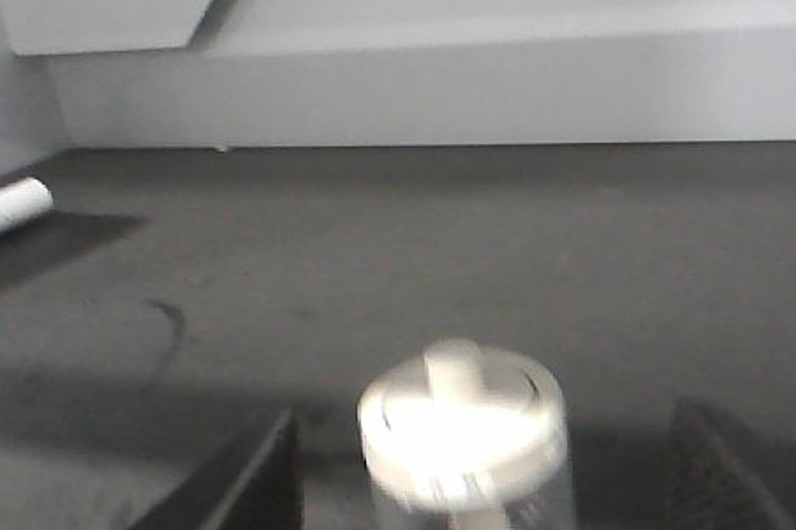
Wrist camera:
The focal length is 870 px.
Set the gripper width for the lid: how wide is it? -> 80 millimeters.
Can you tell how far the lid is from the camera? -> 331 millimeters.
